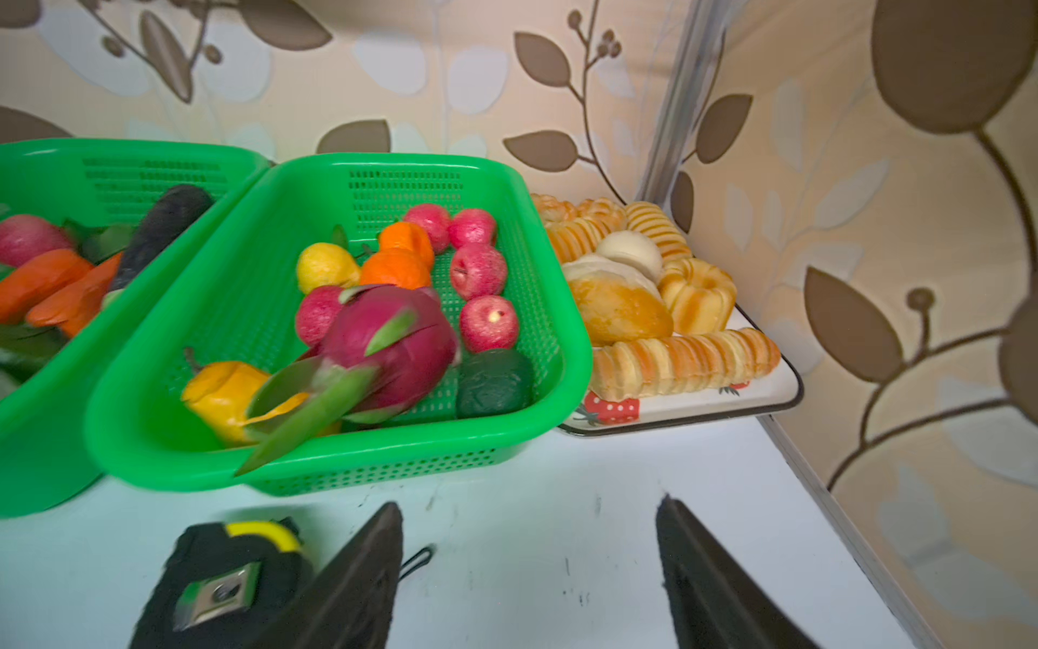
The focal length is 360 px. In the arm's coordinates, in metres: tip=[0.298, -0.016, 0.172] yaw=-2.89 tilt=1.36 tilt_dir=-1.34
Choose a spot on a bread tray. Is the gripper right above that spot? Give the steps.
Bread tray: pixel (746, 393)
Going straight down, the gripper lands: below the picture
Error right in the picture ≈ 0.219 m
Error up in the picture ≈ 0.179 m
Picture right, in the arm's axes = (cos(yaw), sin(yaw)) = (cos(-2.89), sin(-2.89)) = (-0.969, -0.249)
Picture up, in the arm's axes = (-sin(yaw), cos(yaw)) = (0.249, -0.969)
Move = error right * picture right + error up * picture up = 0.219 * (-0.969, -0.249) + 0.179 * (0.249, -0.969) = (-0.168, -0.228) m
Target = tip + move = (0.298, -0.016) + (-0.168, -0.228) = (0.130, -0.244) m
Distance to move = sqrt((-0.168)^2 + (-0.228)^2) = 0.283 m
Lined up (within 0.02 m)? 0.283 >= 0.02, so no
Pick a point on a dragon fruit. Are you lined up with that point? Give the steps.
Dragon fruit: pixel (393, 342)
Going straight down, the gripper lands: below the picture
Error right in the picture ≈ -0.077 m
Error up in the picture ≈ 0.123 m
Picture right, in the arm's axes = (cos(yaw), sin(yaw)) = (cos(-2.89), sin(-2.89)) = (-0.969, -0.249)
Picture up, in the arm's axes = (-sin(yaw), cos(yaw)) = (0.249, -0.969)
Move = error right * picture right + error up * picture up = -0.077 * (-0.969, -0.249) + 0.123 * (0.249, -0.969) = (0.105, -0.100) m
Target = tip + move = (0.298, -0.016) + (0.105, -0.100) = (0.403, -0.116) m
Distance to move = sqrt(0.105^2 + (-0.100)^2) = 0.145 m
Lined up (within 0.02 m)? 0.145 >= 0.02, so no
